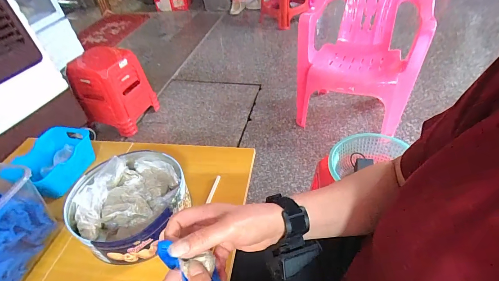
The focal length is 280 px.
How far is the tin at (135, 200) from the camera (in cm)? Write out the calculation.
Opposite edges: (64, 205), (191, 205)
Physical size ≈ 22.3 cm
Size in the image = 191 − 64 = 127 px
Distance = focal length × physical size / size in the image = 280 × 22.3 / 127 = 49.2 cm
